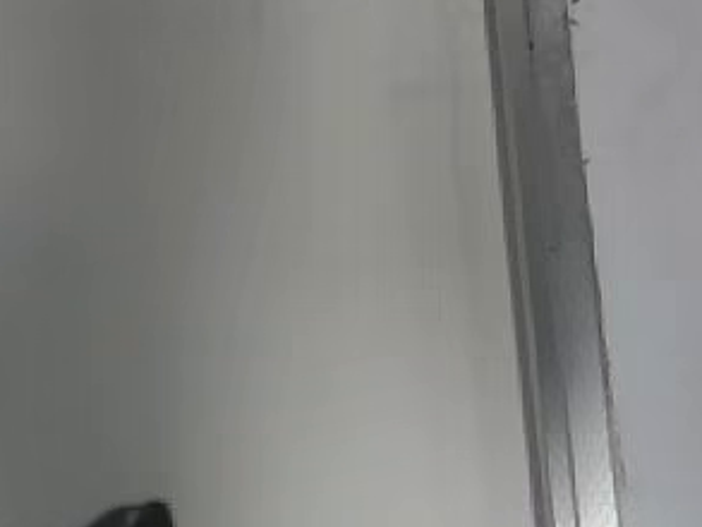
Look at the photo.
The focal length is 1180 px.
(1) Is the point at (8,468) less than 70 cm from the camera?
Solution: Yes
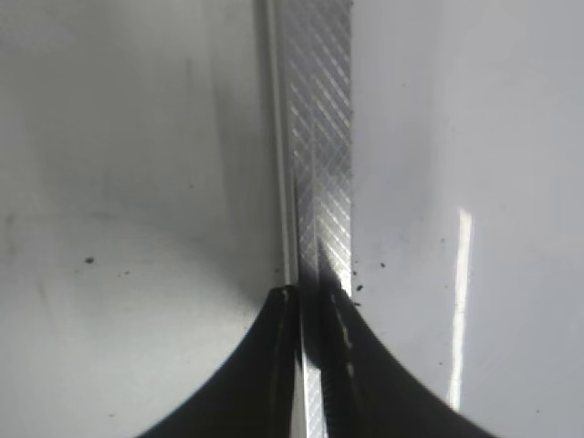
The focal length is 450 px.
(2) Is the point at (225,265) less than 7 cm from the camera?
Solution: No
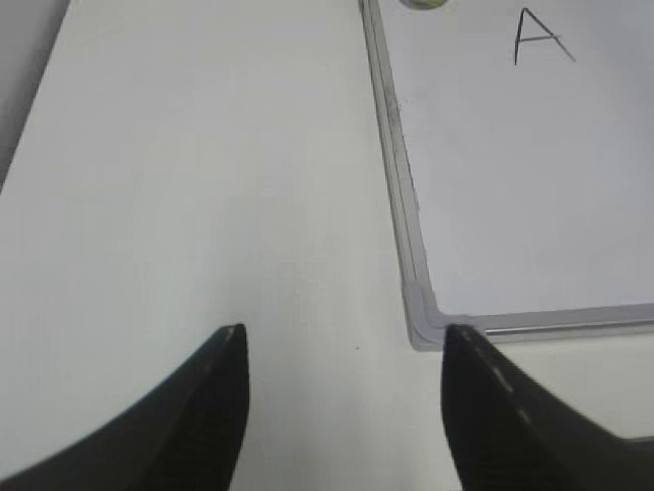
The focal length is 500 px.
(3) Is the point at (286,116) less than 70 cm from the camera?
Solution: Yes
